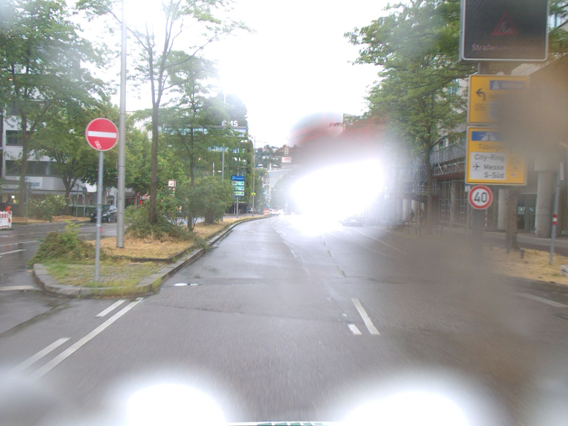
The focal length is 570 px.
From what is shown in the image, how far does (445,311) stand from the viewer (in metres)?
9.12

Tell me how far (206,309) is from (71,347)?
3.01 m

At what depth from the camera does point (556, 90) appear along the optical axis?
108 feet

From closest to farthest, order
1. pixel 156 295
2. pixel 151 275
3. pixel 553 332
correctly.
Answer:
pixel 553 332 < pixel 156 295 < pixel 151 275

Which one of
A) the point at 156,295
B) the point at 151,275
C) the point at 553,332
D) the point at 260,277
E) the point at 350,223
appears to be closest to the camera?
the point at 553,332

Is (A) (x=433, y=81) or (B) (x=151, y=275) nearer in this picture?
(B) (x=151, y=275)

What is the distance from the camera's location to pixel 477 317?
8.63 meters

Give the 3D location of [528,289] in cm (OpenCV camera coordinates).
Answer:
(498, 148, 1178)

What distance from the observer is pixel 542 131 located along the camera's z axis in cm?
3323

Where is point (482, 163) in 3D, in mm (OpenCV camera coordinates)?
(5091, -1207, 14791)

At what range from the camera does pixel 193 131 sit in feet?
103

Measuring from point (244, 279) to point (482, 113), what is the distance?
730 centimetres

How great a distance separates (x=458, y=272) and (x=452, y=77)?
8.02 m

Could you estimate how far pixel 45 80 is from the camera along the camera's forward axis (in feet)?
139

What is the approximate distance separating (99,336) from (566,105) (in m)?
39.3

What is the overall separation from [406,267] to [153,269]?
23.3 feet

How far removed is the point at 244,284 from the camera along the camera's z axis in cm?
1242

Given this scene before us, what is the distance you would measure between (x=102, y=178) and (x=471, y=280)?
60.1m

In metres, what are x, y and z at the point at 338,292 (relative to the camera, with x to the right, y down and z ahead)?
(1.04, 1.45, 10.97)

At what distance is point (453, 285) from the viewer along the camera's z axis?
12401 mm

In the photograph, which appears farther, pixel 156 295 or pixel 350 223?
pixel 350 223

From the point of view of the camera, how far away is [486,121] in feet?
48.4

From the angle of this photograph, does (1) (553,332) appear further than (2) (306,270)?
No
